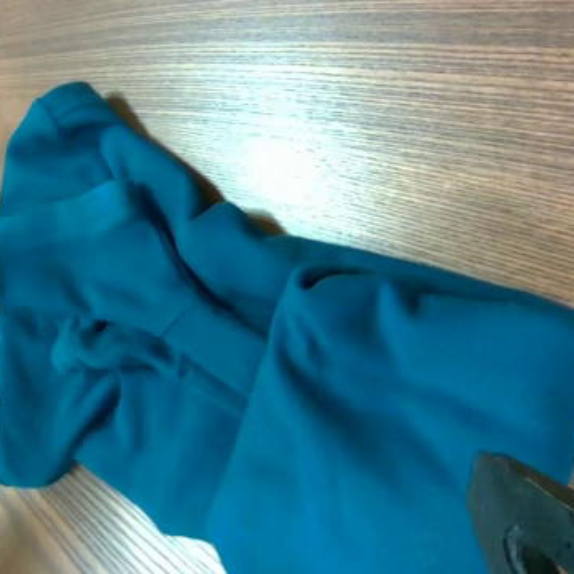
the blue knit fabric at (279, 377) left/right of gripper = right
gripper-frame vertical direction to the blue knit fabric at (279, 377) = down
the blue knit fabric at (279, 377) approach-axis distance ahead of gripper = 12 cm
